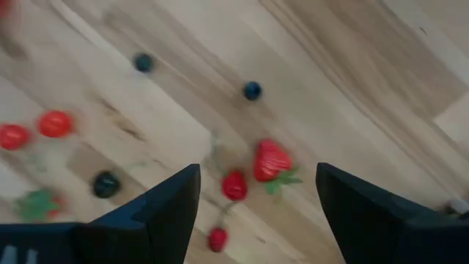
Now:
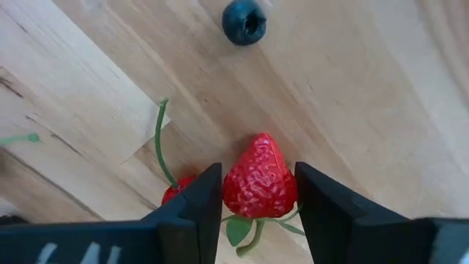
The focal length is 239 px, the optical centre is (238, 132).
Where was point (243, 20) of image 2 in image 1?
[250, 89]
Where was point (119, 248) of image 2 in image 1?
on the gripper
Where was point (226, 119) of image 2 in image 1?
[248, 136]
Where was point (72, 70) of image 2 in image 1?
[170, 122]
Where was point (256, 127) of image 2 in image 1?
[263, 138]
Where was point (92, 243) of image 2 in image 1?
on the gripper
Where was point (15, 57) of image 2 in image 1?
[142, 120]
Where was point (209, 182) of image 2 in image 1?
on the gripper
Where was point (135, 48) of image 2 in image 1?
[201, 107]
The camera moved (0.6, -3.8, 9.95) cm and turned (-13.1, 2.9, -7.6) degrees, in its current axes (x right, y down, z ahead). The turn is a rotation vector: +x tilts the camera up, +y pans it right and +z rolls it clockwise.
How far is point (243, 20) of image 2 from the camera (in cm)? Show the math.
Same point in image 1: (250, 89)
Lens distortion: small
Without the rotation = (250, 89) rotated by (13.1, -2.9, 7.6) degrees = (248, 31)
Parallax in y = 31 - 20 = 11 px
Pixels from centre = 31 - 132 = -101 px
Depth = (focal length * move down - pixels from centre * move ahead) / parallax = (239 * (-3.8) - (-101) * 9.95) / 11 = (-908.2 - (-1004.95)) / 11 = 96.75 / 11 = 8.8 cm
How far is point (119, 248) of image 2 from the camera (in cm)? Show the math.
Same point in image 1: it moves with the camera, so can't triangulate
Depth by eye: about 3.6 cm
